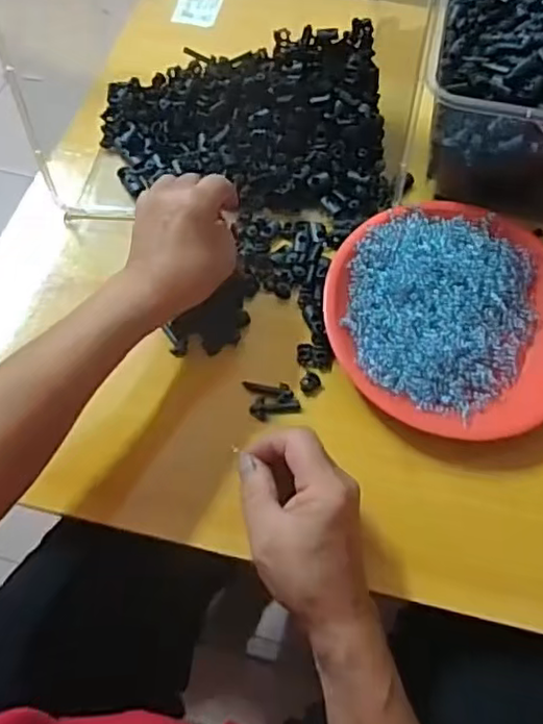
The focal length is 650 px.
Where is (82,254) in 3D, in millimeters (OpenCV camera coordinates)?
(-167, -102, 576)

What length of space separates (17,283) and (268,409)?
0.790 feet

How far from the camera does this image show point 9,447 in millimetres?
375

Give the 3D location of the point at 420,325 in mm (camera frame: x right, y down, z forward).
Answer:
(113, -34, 498)

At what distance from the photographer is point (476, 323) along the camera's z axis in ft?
1.64

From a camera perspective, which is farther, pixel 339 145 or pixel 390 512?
pixel 339 145

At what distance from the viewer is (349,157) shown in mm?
548

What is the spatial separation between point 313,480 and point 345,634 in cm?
8.1

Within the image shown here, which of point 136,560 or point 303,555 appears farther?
point 136,560

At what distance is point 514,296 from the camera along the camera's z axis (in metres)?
0.51

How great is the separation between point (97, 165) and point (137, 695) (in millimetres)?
425

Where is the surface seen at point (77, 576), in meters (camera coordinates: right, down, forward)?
(-0.134, 0.138, 0.503)

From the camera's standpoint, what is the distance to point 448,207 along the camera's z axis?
0.53m

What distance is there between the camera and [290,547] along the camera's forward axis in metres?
0.40

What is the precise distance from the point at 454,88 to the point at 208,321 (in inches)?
11.19

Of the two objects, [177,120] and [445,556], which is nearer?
[445,556]

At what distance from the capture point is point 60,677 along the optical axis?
498 mm

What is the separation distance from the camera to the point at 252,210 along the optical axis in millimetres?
555

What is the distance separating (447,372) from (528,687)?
8.73 inches

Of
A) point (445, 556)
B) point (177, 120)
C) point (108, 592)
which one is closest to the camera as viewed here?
point (445, 556)

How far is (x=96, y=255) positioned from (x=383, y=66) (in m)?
0.31

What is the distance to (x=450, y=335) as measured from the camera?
49.6 centimetres

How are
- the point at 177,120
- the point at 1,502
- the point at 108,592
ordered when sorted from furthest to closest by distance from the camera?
the point at 177,120 → the point at 108,592 → the point at 1,502
